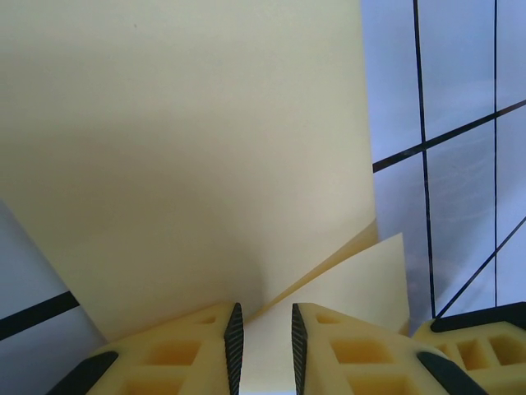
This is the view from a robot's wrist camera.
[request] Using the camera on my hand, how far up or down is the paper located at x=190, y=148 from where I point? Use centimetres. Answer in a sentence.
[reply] You need 4.7 centimeters up.
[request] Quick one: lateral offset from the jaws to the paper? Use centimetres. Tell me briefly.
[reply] Around 1.9 centimeters left.
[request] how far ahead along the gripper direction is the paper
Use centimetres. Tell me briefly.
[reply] The paper: 1.0 centimeters.
